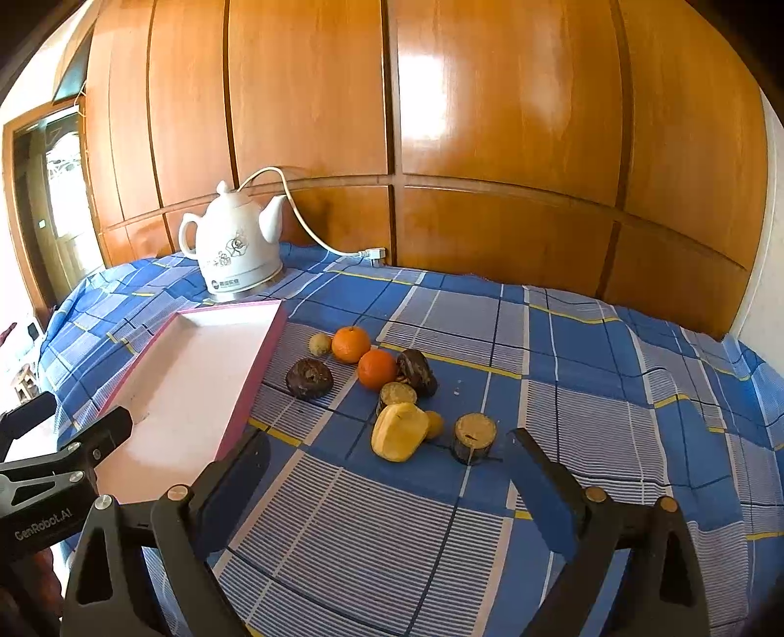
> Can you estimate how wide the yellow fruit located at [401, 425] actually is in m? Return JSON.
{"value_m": 0.04}
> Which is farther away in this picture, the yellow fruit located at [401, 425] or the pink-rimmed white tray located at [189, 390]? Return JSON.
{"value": "pink-rimmed white tray"}
